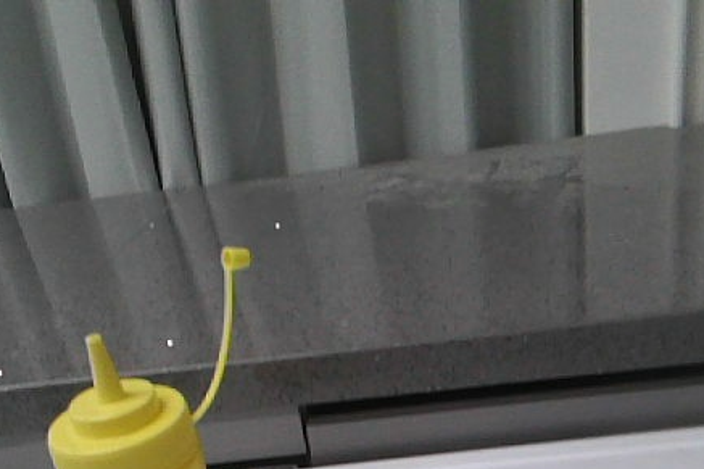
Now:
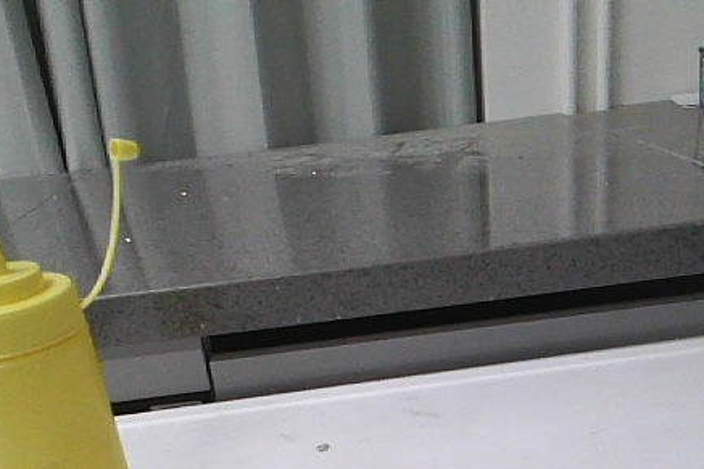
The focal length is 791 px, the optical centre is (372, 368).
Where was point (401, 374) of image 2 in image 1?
[501, 441]
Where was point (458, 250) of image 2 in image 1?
[566, 322]
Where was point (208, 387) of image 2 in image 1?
[305, 451]
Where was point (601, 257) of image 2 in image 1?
out of view
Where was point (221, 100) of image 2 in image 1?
[312, 113]
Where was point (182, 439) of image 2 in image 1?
out of view
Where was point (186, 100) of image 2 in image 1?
[276, 113]
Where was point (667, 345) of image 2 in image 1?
out of view
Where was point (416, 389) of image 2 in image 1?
[517, 462]
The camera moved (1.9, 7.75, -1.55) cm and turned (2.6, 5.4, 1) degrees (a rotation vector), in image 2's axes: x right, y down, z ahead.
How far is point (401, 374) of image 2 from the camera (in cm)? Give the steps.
Match in image 1: (501, 441)
Lens distortion: small
Corrected for the turn = (501, 441) rotated by (-2.6, -5.4, -1) degrees = (427, 475)
Parallax in y = 475 - 374 = 101 px
Pixels from centre = 475 - 368 = 107 px
Depth = (focal length * move down - pixels from centre * move ahead) / parallax = (791 * 7.75 - 107 * (-1.55)) / 101 = (6130.25 - (-165.85)) / 101 = 6296.1 / 101 = 62.3 cm
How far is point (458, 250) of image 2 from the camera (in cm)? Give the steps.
Match in image 1: (566, 322)
Lens distortion: small
Corrected for the turn = (566, 322) rotated by (-2.6, -5.4, -1) degrees = (488, 356)
Parallax in y = 356 - 250 = 106 px
Pixels from centre = 356 - 368 = -12 px
Depth = (focal length * move down - pixels from centre * move ahead) / parallax = (791 * 7.75 - (-12) * (-1.55)) / 106 = (6130.25 - 18.6) / 106 = 6111.65 / 106 = 57.7 cm
